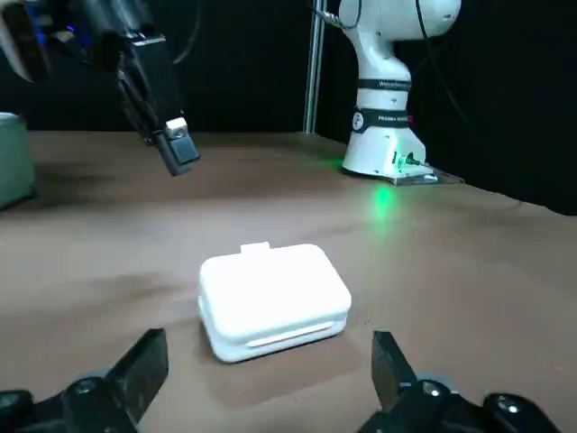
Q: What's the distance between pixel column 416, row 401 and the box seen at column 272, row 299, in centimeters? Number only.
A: 16.7
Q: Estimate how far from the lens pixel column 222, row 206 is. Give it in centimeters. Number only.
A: 55.0
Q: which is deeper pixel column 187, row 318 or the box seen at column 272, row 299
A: pixel column 187, row 318
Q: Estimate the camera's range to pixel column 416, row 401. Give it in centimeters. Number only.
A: 9.0
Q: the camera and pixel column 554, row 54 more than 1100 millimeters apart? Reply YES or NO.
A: NO
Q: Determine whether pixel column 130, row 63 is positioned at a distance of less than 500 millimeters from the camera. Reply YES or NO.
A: YES
